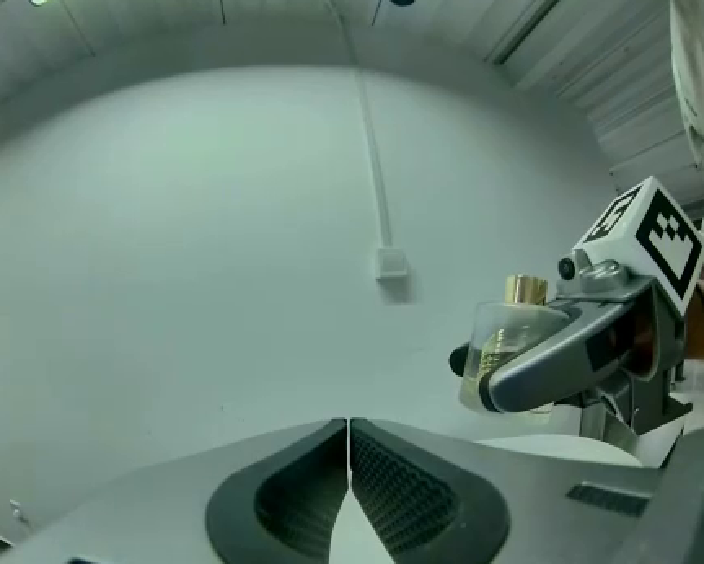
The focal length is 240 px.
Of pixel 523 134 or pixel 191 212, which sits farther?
pixel 523 134

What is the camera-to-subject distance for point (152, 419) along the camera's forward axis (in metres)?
0.528

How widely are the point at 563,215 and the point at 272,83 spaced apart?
138.4 centimetres

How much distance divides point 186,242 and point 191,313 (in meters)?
0.207

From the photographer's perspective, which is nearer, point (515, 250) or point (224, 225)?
point (224, 225)

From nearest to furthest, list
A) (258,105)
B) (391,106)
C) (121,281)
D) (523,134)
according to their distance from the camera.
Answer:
(121,281)
(258,105)
(391,106)
(523,134)

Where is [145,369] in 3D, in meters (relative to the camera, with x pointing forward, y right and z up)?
(0.549, -0.588, -0.237)

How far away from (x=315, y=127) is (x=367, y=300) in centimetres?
59.9

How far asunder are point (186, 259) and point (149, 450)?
591 millimetres

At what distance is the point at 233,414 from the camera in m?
0.582

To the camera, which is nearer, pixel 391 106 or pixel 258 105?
pixel 258 105

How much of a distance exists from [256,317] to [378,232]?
43.4 centimetres

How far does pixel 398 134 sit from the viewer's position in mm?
824

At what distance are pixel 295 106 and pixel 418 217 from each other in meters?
0.572

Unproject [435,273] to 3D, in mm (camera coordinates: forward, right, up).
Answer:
(765, 268, 31)

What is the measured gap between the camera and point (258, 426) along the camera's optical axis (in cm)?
59.0

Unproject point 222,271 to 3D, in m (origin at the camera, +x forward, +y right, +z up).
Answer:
(0.636, -0.358, 0.034)

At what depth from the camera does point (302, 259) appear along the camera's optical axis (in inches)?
27.02

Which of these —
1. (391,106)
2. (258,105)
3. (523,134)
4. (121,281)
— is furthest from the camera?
(523,134)

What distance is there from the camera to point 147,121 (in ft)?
2.109

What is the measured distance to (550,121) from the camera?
3.637 feet

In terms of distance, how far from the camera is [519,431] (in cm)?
75.5

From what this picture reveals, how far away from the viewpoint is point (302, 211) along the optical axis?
0.708m
